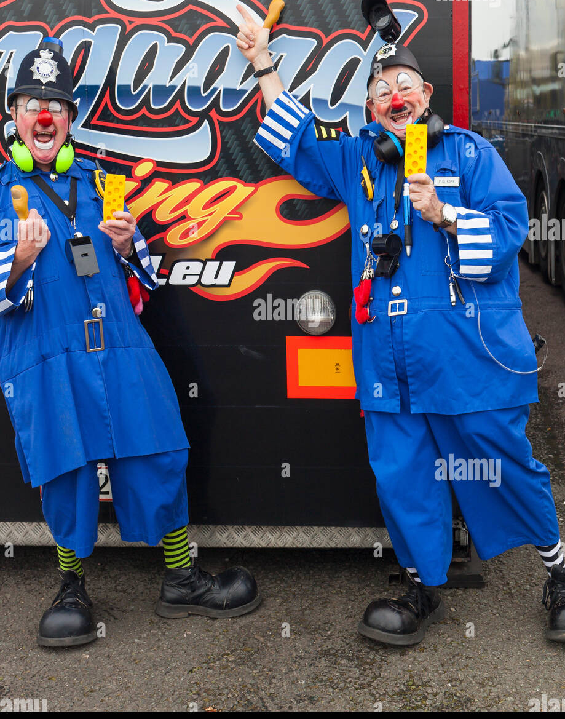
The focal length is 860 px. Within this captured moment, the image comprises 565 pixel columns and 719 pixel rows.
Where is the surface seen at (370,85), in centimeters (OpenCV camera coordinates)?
(34, -106, 332)

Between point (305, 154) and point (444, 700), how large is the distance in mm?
2118

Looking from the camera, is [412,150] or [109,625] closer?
[412,150]

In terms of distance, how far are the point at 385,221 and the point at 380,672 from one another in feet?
5.63

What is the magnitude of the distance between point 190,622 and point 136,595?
37 cm

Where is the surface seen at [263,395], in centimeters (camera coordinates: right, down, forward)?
(-8, 16, 375)

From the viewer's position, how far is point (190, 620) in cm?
374

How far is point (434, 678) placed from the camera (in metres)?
3.25

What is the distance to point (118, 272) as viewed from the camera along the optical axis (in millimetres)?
3486

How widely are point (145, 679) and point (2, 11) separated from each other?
2.77m

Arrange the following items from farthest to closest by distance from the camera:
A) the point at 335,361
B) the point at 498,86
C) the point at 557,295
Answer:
the point at 498,86
the point at 557,295
the point at 335,361

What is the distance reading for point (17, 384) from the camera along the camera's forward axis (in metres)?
3.39

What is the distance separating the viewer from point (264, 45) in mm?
3421

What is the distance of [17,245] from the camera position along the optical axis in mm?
3222

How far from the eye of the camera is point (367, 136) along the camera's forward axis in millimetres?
3375

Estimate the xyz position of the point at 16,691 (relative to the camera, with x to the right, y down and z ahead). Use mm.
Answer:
(-996, 1242, 3263)

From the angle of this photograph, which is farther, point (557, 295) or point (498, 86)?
point (498, 86)

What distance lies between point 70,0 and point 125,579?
2.60 metres

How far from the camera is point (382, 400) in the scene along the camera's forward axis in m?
3.31

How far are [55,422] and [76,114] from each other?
4.17 ft

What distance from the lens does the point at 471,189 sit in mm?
3217

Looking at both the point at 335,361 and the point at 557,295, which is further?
the point at 557,295

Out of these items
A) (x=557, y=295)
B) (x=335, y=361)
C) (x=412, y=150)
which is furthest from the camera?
(x=557, y=295)
